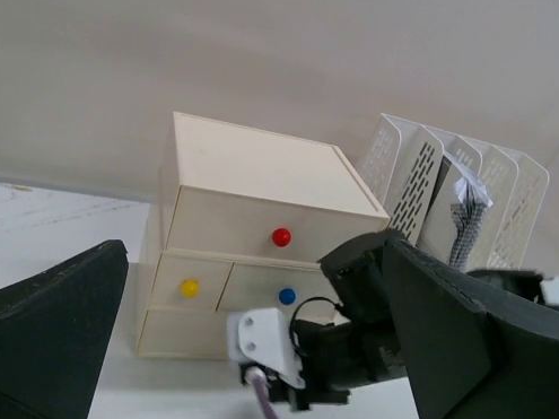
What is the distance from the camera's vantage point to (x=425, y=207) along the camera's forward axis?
718mm

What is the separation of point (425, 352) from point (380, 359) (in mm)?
265

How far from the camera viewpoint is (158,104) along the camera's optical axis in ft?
2.32

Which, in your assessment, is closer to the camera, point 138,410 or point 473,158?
point 138,410

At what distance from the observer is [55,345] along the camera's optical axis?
100 millimetres

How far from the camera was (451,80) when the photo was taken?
2.674 ft

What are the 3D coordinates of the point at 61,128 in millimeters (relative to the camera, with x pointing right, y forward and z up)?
(-348, 689, 130)

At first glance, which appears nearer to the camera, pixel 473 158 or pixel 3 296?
pixel 3 296

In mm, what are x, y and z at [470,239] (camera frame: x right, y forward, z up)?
(271, 634, -43)

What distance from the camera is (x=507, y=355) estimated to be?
0.07 metres

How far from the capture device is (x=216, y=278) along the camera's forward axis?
0.47 m

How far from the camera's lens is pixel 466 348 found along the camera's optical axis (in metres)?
0.09

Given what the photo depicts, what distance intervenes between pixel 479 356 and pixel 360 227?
0.40m

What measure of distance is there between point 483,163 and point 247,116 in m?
0.44

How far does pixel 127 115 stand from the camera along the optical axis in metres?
0.70

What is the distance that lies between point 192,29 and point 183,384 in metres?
0.49

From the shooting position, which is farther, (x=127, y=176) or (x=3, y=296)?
(x=127, y=176)

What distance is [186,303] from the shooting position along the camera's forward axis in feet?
1.57

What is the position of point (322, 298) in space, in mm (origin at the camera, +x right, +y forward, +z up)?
(49, 515, -103)

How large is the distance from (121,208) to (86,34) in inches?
10.79

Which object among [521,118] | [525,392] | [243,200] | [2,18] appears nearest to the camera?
[525,392]

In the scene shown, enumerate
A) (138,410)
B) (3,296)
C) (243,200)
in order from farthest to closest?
(138,410) → (243,200) → (3,296)

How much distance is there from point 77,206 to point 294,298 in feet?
1.32
